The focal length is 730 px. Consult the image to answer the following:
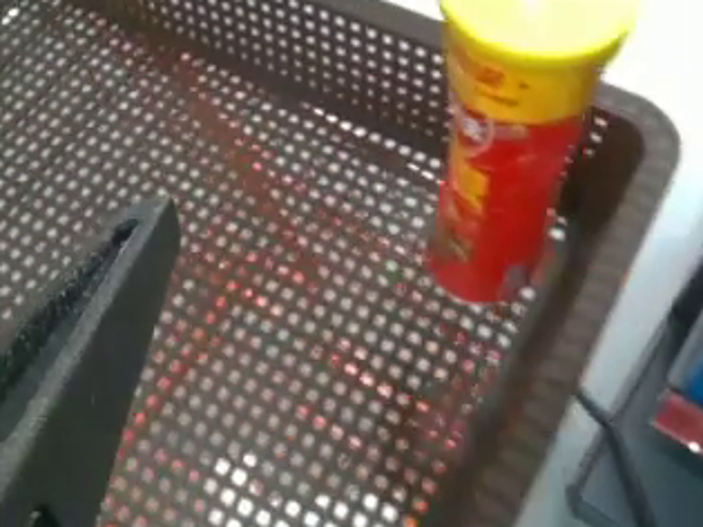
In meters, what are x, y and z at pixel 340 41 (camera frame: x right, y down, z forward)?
(-0.005, -0.133, 0.444)

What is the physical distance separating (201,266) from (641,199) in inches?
10.01

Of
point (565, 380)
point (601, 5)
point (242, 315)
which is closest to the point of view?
point (601, 5)

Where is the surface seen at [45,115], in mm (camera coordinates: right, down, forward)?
(-204, -100, 512)

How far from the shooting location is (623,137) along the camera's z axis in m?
0.38

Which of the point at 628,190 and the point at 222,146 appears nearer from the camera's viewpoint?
the point at 628,190

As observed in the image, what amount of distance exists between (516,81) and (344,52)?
0.716 ft

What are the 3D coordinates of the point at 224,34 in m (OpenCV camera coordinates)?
(-0.082, -0.149, 0.490)

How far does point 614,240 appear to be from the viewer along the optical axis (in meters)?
0.35

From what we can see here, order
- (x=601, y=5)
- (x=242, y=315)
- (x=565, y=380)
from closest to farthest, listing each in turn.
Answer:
(x=601, y=5) → (x=565, y=380) → (x=242, y=315)

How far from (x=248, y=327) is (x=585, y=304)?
0.631ft

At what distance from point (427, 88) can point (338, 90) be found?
6.7cm

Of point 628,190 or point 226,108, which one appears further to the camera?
point 226,108

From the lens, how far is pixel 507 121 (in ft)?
0.89

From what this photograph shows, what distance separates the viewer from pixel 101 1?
20.77 inches

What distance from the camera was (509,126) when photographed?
0.892 ft

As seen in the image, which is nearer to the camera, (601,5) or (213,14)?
(601,5)

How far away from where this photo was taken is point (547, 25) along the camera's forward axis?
0.789 ft

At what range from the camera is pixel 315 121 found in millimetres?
493

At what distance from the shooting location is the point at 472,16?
244 mm

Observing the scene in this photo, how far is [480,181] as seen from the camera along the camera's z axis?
30.9 cm

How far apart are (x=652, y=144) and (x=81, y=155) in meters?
0.35

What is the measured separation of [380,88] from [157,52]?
6.92 inches
